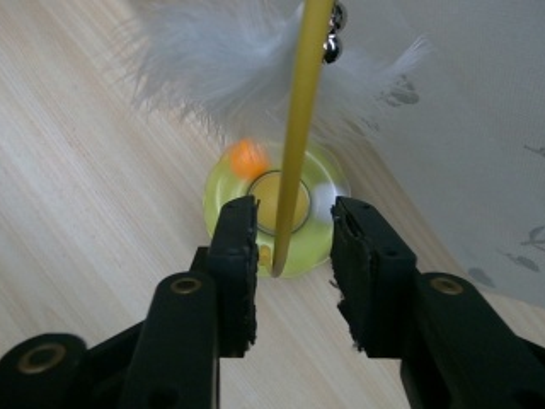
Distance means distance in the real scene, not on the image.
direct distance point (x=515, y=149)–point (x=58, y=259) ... 273 mm.
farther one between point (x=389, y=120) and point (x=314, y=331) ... Point (x=314, y=331).
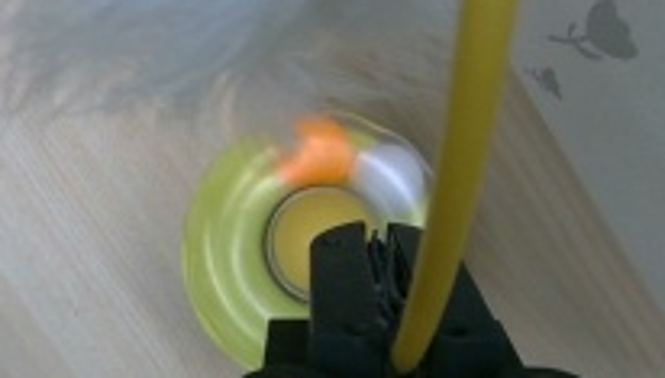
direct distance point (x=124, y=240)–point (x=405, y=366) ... 206 mm.
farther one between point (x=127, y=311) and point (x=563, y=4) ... Point (x=127, y=311).
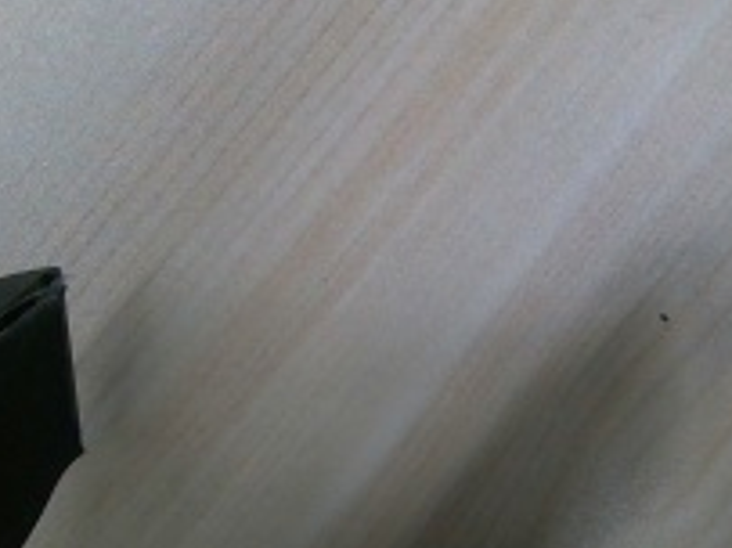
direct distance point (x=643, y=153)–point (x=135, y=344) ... 78 mm.
